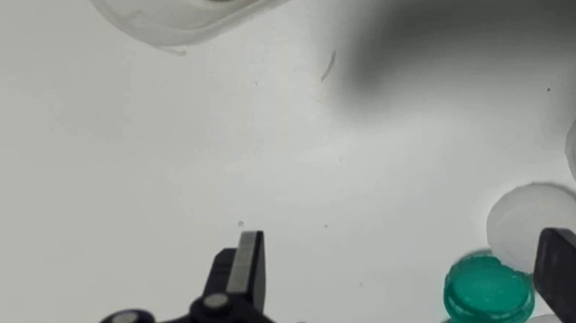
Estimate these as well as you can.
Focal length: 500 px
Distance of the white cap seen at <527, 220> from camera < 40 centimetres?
Yes.

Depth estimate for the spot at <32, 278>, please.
Around 32.1 centimetres.

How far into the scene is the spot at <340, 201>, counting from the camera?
Around 23.5 centimetres.

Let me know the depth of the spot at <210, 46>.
Around 21.9 centimetres.

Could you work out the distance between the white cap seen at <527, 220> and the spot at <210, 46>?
Around 15.6 centimetres.

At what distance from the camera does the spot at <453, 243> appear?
Around 22.9 centimetres.

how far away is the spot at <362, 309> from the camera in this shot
Around 26.1 centimetres.

